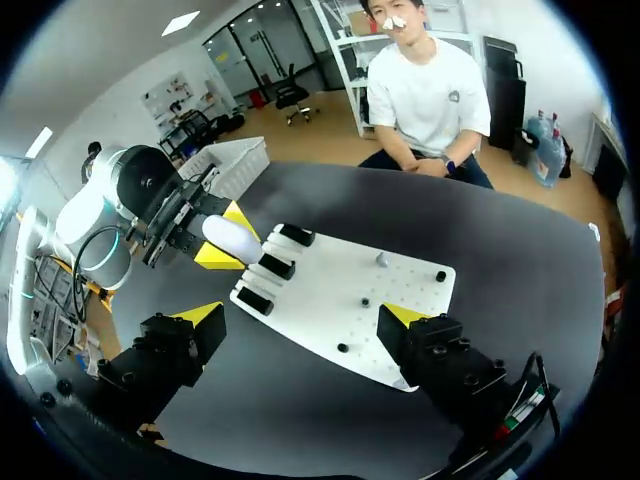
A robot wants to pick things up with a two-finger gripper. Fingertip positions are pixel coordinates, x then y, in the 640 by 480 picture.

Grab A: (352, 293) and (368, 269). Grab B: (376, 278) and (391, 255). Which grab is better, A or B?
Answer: B

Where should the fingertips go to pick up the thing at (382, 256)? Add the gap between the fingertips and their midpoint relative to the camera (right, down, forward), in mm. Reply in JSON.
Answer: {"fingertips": [[376, 276], [390, 257]], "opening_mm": 32, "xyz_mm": [95, 42, 254]}

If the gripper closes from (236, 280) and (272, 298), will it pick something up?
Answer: No

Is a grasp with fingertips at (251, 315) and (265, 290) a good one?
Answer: Yes

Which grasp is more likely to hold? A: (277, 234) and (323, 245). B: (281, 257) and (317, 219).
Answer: A

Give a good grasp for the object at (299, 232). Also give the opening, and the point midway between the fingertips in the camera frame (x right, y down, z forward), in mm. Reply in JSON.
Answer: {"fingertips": [[292, 248], [306, 227]], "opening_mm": 42, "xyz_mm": [-14, 7, 335]}

